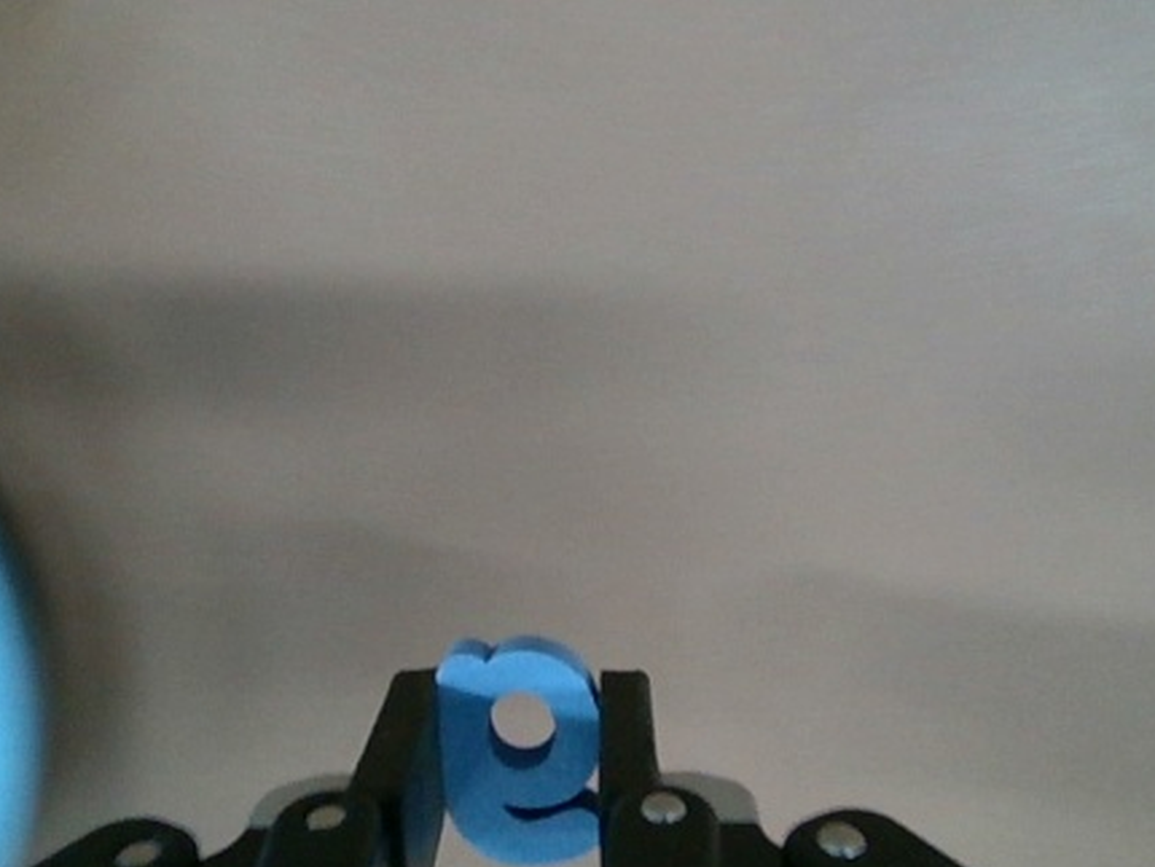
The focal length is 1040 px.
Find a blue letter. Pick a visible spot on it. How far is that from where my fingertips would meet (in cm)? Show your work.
Where the fingertips would meet: at (520, 723), depth ≈ 16.4 cm
Blue letter: at (519, 750), depth ≈ 15.1 cm
Forward = object depth - fingertip depth = 15.1 - 16.4 = -1.3 cm
Right of the fingertips ≈ 0.1 cm
Down from the fingertips ≈ -0.1 cm
Straight-line distance = sqrt(forward^2 + right^2 + down^2) = sqrt((-1.3)^2 + 0.1^2 + (-0.1)^2) = 1.3 cm
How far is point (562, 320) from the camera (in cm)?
24.3
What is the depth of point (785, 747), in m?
0.245
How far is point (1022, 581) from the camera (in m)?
0.234
